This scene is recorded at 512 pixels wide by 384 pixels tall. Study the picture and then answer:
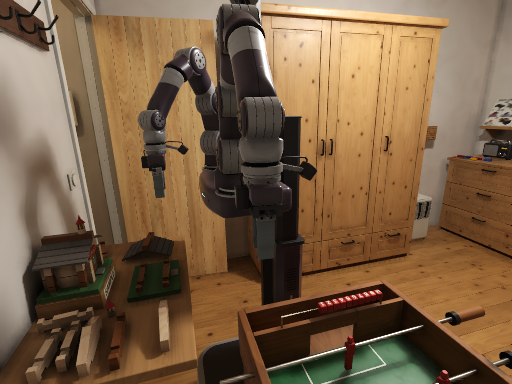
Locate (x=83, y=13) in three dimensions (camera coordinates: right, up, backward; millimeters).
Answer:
(-1097, 1135, -1761)

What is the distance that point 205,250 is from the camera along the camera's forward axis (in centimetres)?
236.8

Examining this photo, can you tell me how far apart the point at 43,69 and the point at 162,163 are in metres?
0.63

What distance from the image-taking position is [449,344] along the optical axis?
0.72 meters

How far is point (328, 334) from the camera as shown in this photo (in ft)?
2.88

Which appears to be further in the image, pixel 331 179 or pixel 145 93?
pixel 331 179

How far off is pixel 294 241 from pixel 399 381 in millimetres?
485

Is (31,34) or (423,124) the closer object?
(31,34)

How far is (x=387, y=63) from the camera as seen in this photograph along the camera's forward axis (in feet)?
6.76

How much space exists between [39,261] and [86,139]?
1.60 m

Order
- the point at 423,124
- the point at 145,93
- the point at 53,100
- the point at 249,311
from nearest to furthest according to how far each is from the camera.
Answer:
the point at 249,311, the point at 53,100, the point at 145,93, the point at 423,124

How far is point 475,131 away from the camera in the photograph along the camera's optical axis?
3.17 meters

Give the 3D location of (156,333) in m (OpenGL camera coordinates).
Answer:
(-0.265, -0.377, -0.738)

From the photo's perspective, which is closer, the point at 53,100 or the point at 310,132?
the point at 53,100

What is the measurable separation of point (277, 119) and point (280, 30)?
66.09 inches

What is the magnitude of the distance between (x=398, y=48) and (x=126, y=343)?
241.8cm

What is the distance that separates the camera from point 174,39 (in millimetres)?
1906

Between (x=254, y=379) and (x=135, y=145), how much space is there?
5.925ft

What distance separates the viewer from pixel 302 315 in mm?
873

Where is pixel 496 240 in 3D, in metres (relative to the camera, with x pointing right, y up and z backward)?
(2.311, -0.466, -2.660)

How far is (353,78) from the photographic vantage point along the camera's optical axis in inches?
79.44

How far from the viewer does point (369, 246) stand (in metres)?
2.47

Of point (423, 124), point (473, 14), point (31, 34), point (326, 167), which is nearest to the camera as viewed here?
point (31, 34)
